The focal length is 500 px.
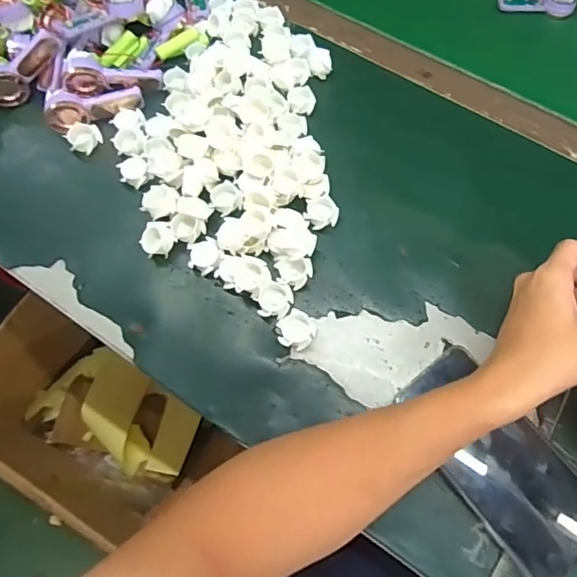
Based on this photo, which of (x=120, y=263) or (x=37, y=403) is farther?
(x=37, y=403)

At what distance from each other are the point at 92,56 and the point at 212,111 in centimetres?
14.1

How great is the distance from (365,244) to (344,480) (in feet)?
0.665

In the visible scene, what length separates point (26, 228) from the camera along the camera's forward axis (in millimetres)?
509

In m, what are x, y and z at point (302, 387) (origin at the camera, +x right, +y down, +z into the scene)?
(0.014, 0.078, 0.435)

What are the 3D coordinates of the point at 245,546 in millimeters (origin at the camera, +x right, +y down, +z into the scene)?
(-24, 156, 343)

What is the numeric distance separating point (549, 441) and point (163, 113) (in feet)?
1.531

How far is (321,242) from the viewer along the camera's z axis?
1.530 feet

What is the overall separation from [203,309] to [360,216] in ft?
0.549

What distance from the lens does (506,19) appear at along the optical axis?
57.0 centimetres

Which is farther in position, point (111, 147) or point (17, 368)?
point (17, 368)

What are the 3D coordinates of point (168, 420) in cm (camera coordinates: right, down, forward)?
(-21.8, 23.6, 102.3)

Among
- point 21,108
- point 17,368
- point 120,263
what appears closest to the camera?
point 120,263

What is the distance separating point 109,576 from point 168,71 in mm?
445

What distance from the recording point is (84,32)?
0.519 meters

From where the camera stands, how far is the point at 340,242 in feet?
1.528

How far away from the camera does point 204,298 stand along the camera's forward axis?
1.531 feet

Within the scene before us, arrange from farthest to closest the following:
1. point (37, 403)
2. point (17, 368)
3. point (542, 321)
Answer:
point (37, 403) → point (17, 368) → point (542, 321)

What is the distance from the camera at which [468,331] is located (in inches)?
17.16

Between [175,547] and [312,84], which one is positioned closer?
[175,547]

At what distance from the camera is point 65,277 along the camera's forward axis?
48.7 cm

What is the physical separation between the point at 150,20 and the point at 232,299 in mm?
332

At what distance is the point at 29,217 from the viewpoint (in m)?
0.514
